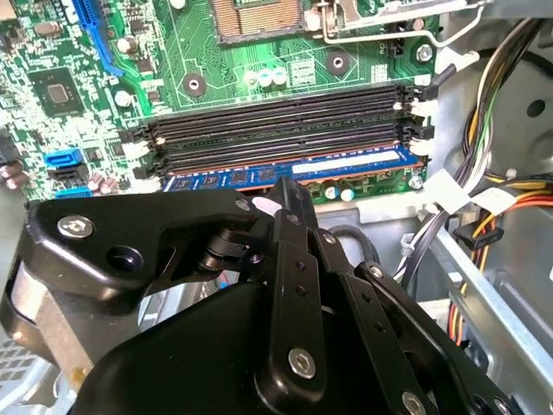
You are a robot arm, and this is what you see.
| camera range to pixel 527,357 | 0.126 meters |
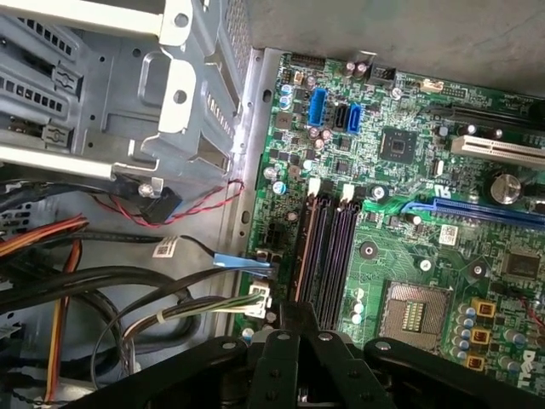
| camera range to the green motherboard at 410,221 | 0.222 meters |
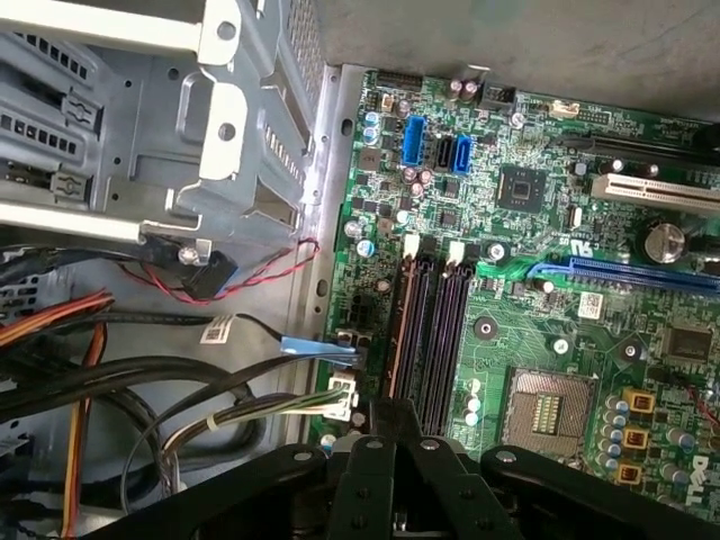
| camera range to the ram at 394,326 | 0.218 meters |
